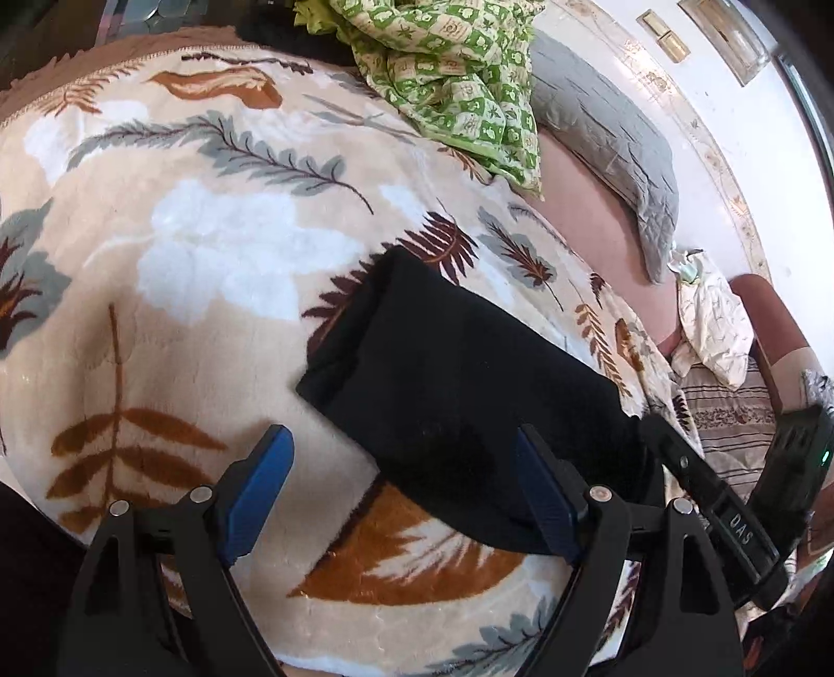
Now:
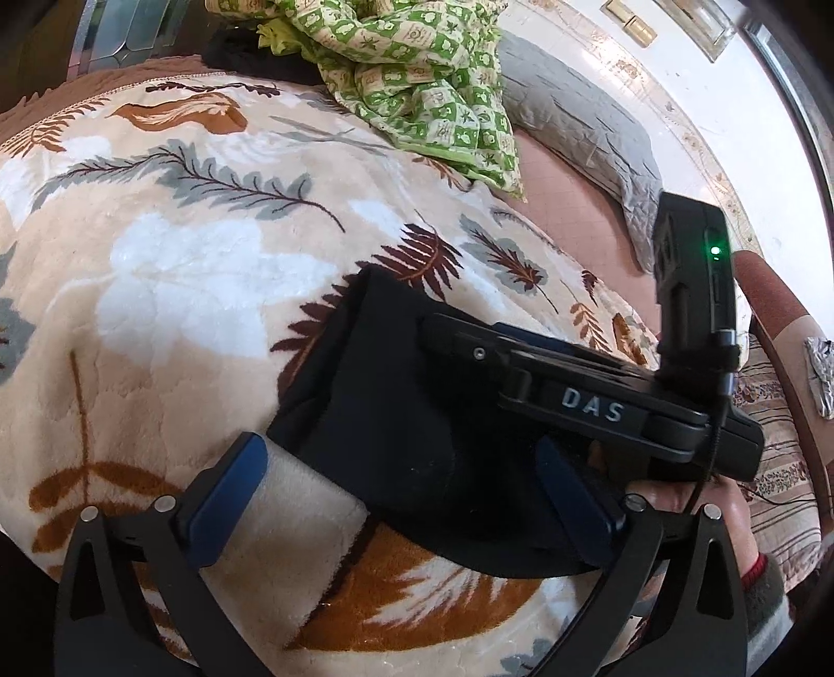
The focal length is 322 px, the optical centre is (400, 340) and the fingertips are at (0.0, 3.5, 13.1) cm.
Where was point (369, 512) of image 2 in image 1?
[379, 470]
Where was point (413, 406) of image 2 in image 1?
[426, 378]
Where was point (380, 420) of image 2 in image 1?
[397, 387]
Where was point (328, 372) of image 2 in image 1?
[354, 340]
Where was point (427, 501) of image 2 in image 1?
[431, 465]
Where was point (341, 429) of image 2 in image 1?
[363, 391]
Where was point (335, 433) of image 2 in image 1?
[357, 394]
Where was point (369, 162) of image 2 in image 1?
[398, 149]
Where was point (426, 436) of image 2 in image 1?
[435, 406]
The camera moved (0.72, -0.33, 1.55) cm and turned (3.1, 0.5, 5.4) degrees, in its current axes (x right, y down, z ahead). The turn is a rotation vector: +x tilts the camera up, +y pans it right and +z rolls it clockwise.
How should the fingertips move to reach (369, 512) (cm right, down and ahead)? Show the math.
Match in image 1: (379, 470)
Lens distortion: too large to triangulate
Depth ≈ 11.3 cm
Right of the camera ≈ -1.2 cm
Down from the camera ≈ 6.8 cm
From the fingertips = (right, down, depth) − fingertips = (-1.2, 6.8, 11.3) − (0.0, 3.5, 13.1) = (-1.2, 3.3, -1.8) cm
Between the fingers? no
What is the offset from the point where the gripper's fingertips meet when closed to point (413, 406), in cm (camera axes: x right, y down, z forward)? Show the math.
Match in image 1: (426, 378)
Lens distortion: small
Without the rotation = (426, 378) rotated by (-3.1, -0.5, -5.4) degrees = (428, 393)
Shift in x = 428 − 413 = 15 px
Pixels from centre = 428 − 400 = 28 px
Depth = (focal length × move right − pixels from centre × move ahead) / shift = (322 × 0.72 − 28 × 1.55) / 15 = (231.84 − 43.4) / 15 = 188.44 / 15 = 12.6 cm
Right of the camera = (x − centre x) × depth / focal length = (413 − 400) × 12.6 / 322 = 0.5 cm
Down from the camera = (y − centre y) × depth / focal length = (406 − 340) × 12.6 / 322 = 2.6 cm
From the fingertips = (right, down, depth) − fingertips = (0.5, 2.6, 12.6) − (0.0, 3.5, 13.1) = (0.5, -0.9, -0.5) cm
Between the fingers? yes
